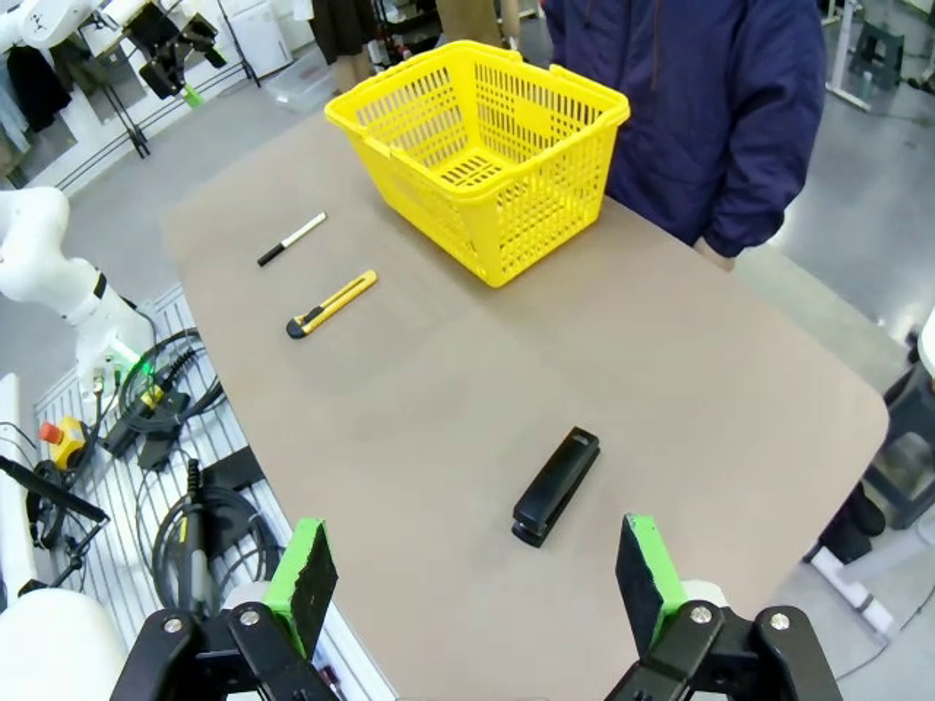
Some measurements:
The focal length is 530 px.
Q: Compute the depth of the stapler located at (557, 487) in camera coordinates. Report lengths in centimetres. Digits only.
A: 46.7
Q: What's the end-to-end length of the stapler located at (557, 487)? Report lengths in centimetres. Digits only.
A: 11.8
